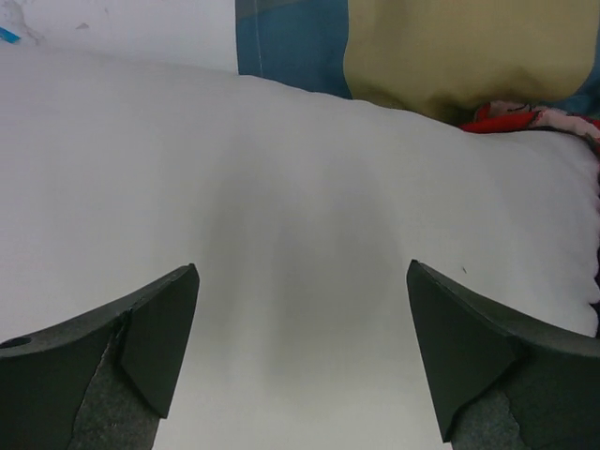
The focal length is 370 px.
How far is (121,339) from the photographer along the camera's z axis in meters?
0.09

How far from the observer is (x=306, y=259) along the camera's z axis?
21.9 centimetres

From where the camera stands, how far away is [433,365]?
0.389 ft

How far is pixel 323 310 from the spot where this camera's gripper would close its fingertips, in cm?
7.4

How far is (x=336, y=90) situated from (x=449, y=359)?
286 mm

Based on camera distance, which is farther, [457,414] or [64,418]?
[457,414]

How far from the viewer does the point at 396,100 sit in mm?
310

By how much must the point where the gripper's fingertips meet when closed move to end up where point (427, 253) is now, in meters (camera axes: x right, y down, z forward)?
(0.077, -0.002, 0.079)

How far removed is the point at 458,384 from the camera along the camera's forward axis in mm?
99

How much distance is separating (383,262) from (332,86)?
19.2 centimetres

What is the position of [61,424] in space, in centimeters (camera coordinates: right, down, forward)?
(-4.6, 3.7, 6.8)

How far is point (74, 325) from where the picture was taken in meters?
0.09

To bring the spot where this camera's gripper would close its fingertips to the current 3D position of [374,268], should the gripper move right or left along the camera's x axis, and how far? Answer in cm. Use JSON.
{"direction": "right", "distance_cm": 4.3}

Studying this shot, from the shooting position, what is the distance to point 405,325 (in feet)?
0.71

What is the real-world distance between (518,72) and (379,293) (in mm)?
202

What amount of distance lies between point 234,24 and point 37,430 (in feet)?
1.18

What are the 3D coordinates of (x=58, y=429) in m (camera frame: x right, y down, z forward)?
(-0.046, 0.038, 0.068)

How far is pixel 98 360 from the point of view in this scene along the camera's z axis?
0.257ft

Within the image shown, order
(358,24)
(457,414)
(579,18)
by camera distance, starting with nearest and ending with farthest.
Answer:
(457,414) < (579,18) < (358,24)

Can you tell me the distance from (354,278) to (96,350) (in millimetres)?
161

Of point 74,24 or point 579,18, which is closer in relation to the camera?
point 579,18

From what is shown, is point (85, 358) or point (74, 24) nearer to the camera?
point (85, 358)

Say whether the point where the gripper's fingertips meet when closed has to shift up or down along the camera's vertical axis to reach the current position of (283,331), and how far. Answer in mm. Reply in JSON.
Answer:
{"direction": "down", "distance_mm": 42}

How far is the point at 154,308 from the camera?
106 mm

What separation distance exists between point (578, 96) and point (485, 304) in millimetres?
309

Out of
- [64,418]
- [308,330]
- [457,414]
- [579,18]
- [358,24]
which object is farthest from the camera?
[358,24]

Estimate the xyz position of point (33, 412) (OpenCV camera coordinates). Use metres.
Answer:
(-0.046, 0.031, 0.061)
